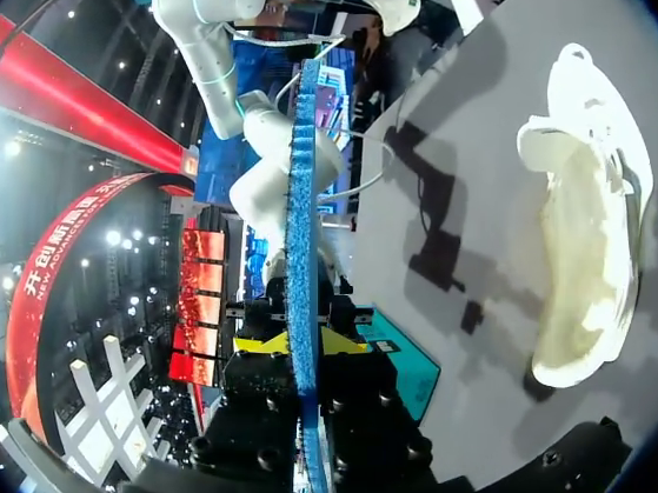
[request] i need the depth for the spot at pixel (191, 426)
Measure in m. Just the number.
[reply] 5.65
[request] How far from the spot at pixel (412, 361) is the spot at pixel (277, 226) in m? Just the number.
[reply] 0.33
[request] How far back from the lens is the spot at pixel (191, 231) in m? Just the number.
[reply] 6.04
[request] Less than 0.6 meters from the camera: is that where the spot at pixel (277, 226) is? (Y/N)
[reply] Y
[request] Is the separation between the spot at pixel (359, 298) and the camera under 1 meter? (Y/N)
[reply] Y
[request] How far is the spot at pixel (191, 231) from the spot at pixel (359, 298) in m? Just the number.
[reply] 6.48
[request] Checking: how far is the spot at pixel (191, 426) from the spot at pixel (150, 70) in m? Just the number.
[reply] 10.26
